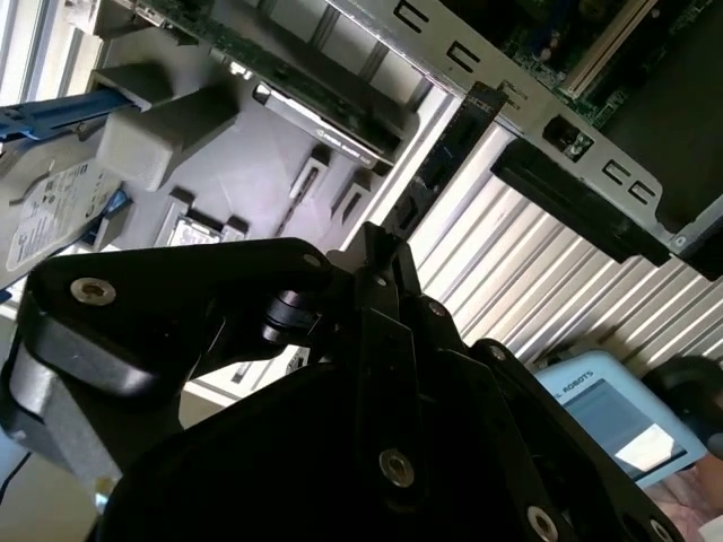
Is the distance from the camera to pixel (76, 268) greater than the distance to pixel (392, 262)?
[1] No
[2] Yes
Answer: [1]
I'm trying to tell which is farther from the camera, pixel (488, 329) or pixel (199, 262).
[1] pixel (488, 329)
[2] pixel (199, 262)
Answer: [1]
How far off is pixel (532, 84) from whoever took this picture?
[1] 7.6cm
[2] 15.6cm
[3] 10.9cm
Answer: [2]
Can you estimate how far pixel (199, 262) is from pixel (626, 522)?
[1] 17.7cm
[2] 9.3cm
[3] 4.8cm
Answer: [2]
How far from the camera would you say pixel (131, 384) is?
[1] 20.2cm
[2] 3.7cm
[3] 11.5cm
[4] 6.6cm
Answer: [4]
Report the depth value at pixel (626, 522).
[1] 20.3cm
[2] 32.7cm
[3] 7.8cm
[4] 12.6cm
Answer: [3]
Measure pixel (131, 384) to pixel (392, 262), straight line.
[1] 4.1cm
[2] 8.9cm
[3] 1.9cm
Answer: [2]
